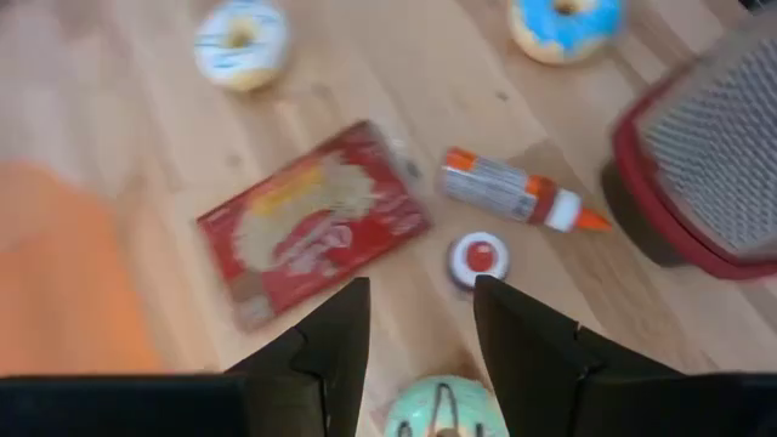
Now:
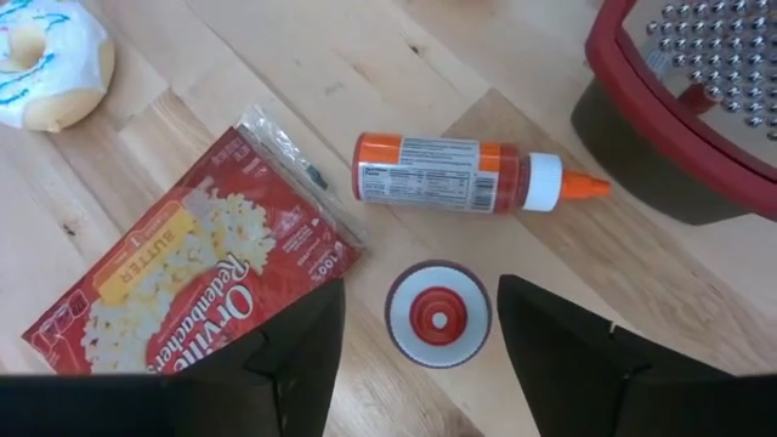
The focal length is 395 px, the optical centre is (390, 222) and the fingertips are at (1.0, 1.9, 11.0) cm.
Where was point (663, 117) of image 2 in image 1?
[647, 193]
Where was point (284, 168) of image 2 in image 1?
[390, 156]
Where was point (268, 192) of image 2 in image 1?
[376, 170]
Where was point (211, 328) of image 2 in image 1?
[320, 248]
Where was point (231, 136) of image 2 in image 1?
[358, 125]
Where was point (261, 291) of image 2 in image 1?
[357, 233]
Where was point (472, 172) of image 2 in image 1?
[519, 192]
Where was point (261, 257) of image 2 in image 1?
[362, 211]
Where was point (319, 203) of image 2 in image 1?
[409, 186]
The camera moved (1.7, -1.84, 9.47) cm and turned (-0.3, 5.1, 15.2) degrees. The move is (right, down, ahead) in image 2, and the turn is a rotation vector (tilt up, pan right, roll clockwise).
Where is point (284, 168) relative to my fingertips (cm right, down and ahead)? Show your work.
In image 1: (390, 156)
Lens distortion: small
With the camera's turn undone = (390, 156) rotated by (0.3, -5.1, -15.2) degrees = (337, 160)
Disparity in x = 337 - 284 = 53 px
Pixels from centre = 337 - 390 = -53 px
Depth = (focal length * move right - pixels from centre * move ahead) / disparity = (395 * 1.7 - (-53) * 9.47) / 53 = (671.5 - (-501.91)) / 53 = 1173.41 / 53 = 22.1 cm
Right of the camera = (x - centre x) * depth / focal length = (284 - 390) * 22.1 / 395 = -5.9 cm
Down from the camera = (y - centre y) * depth / focal length = (168 - 222) * 22.1 / 395 = -3.0 cm
Offset = (right, down, depth) - fingertips = (-5.9, -3.0, 22.1) - (1.0, 1.9, 11.0) = (-6.9, -4.9, 11.1) cm
Would the fingertips close on that exact spot? no
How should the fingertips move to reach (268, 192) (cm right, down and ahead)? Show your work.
In image 1: (376, 170)
Lens distortion: small
With the camera's turn undone = (376, 170) rotated by (0.3, -5.1, -15.2) degrees = (327, 178)
Disparity in x = 327 - 268 = 59 px
Pixels from centre = 327 - 390 = -63 px
Depth = (focal length * move right - pixels from centre * move ahead) / disparity = (395 * 1.7 - (-63) * 9.47) / 59 = (671.5 - (-596.61)) / 59 = 1268.11 / 59 = 21.5 cm
Right of the camera = (x - centre x) * depth / focal length = (268 - 390) * 21.5 / 395 = -6.6 cm
Down from the camera = (y - centre y) * depth / focal length = (192 - 222) * 21.5 / 395 = -1.6 cm
Offset = (right, down, depth) - fingertips = (-6.6, -1.6, 21.5) - (1.0, 1.9, 11.0) = (-7.6, -3.5, 10.5) cm
Would the fingertips close on that exact spot? no
